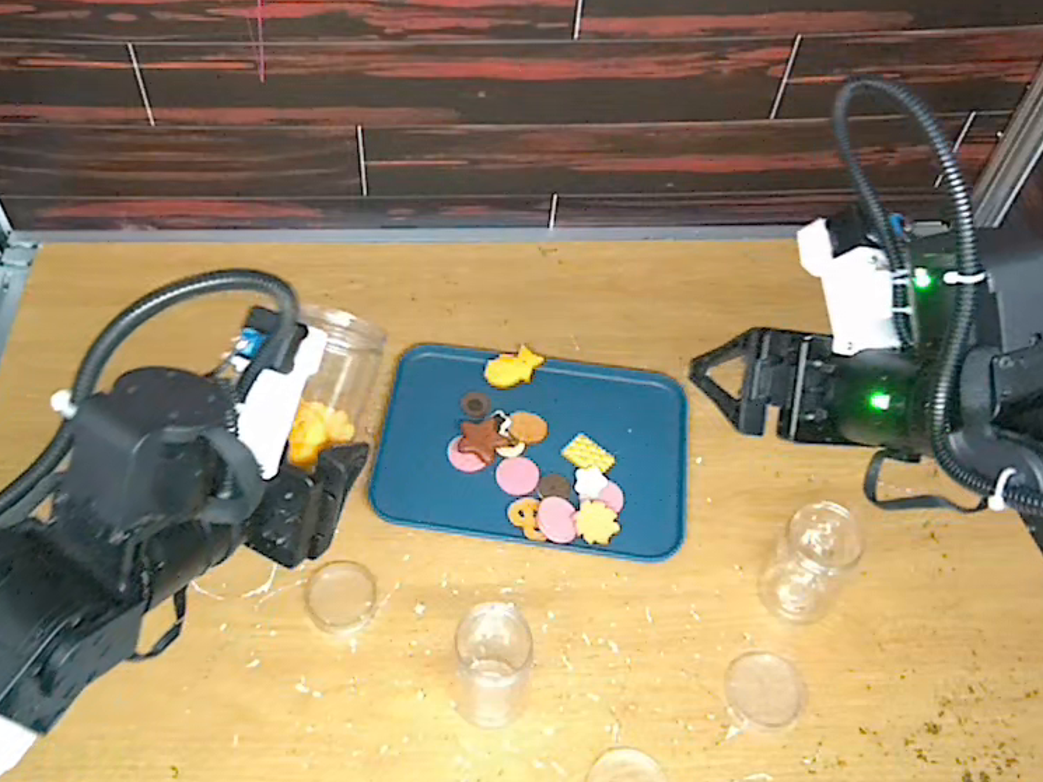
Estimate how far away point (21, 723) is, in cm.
45.2
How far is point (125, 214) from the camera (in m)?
1.240
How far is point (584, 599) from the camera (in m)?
0.937
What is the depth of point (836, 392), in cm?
60.6
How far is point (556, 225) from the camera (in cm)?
124.8
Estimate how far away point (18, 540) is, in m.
0.489
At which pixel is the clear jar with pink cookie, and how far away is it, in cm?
(822, 533), 86.0 cm
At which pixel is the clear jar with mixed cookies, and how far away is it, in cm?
(494, 658), 90.5 cm
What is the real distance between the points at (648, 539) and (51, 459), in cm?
62.0
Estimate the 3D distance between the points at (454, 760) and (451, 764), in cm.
0.4
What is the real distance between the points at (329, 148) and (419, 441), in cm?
34.9
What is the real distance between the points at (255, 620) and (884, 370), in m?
0.590
